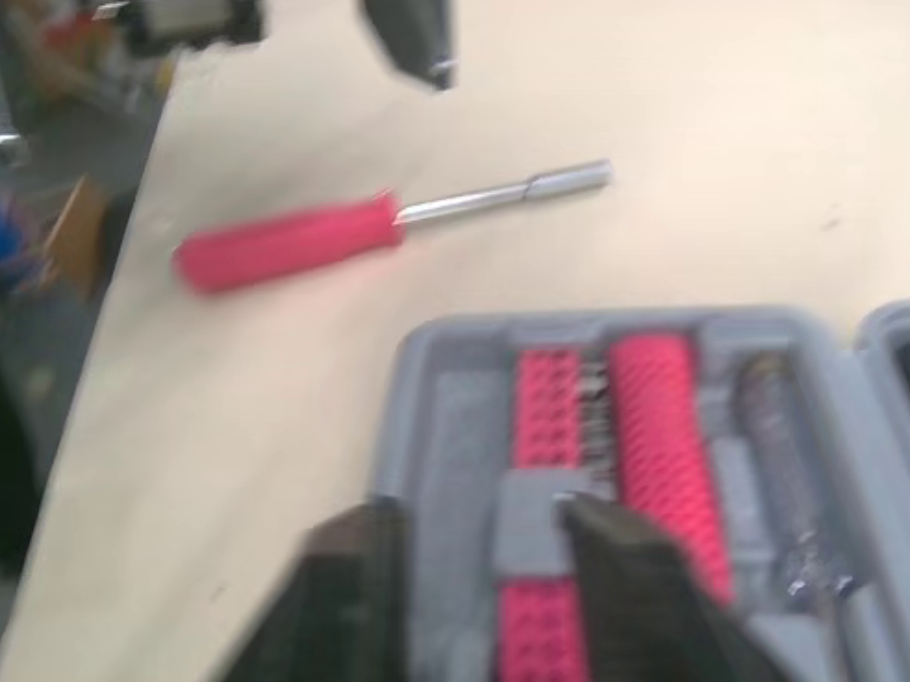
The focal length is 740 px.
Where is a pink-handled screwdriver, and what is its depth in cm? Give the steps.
Location: (232, 258)
Endpoints: (179, 269), (610, 173)
Size in the image = √((610 - 179)² + (269 - 173)²) = 442 px
Real size ≈ 16.3 cm
Depth = focal length × real size / size in the image = 740 × 16.3 / 442 = 27.3 cm
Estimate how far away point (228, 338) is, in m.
0.248
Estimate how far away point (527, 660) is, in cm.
14.4
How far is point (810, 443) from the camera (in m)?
0.172
